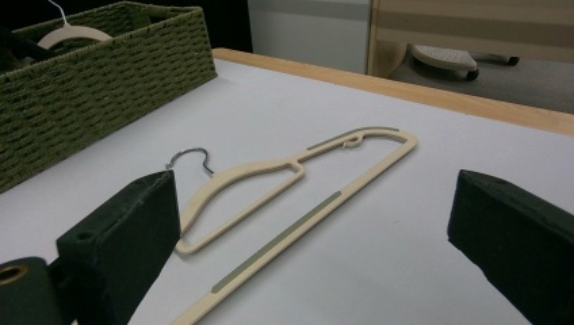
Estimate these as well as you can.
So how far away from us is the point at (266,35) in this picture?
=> around 1.663 m
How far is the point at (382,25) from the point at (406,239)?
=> around 1.398 m
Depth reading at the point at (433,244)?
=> around 0.249 m
